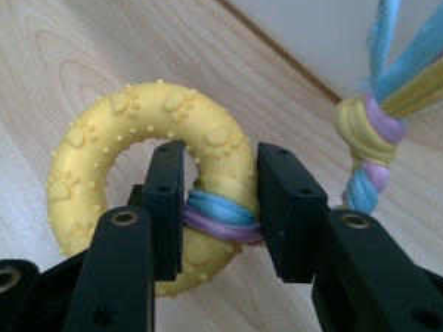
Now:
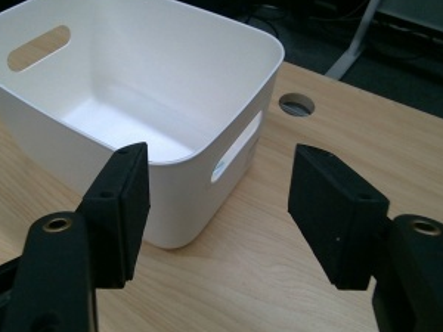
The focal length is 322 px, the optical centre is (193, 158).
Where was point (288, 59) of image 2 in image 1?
out of view
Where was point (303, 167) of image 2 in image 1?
on the gripper
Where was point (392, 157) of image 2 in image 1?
out of view
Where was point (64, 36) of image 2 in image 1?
out of view
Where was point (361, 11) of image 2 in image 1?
out of view
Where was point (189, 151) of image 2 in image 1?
out of view
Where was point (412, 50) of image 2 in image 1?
out of view
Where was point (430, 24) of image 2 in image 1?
out of view
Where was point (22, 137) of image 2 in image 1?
out of view
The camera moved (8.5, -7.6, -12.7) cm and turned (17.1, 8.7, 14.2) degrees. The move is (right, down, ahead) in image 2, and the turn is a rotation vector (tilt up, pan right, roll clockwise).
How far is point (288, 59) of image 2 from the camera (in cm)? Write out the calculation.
Match in image 1: out of view, so can't triangulate
Estimated depth ≈ 161.9 cm
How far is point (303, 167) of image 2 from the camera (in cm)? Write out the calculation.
Match in image 1: it moves with the camera, so can't triangulate
Estimated depth ≈ 9.7 cm
